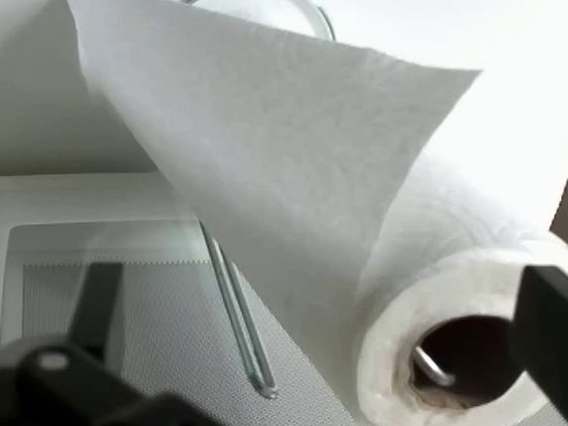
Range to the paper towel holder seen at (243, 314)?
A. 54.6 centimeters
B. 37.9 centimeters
B.
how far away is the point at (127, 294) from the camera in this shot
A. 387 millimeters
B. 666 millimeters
A.
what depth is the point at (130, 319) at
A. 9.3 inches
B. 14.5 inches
B.
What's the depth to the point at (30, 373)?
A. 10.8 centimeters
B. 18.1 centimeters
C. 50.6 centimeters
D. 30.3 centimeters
A.
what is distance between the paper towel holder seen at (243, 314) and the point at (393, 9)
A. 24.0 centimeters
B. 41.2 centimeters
A.
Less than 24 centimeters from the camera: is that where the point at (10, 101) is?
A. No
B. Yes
A.
